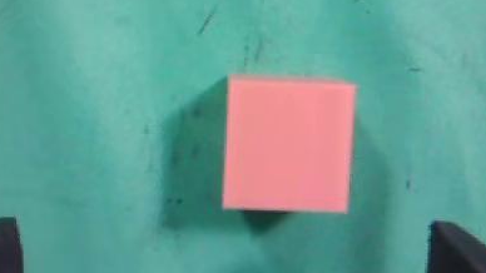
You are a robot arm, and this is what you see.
Input: Operator question: is the cube block seen at (288, 144) to the gripper's left in this view? Return JSON.
Output: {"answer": false}
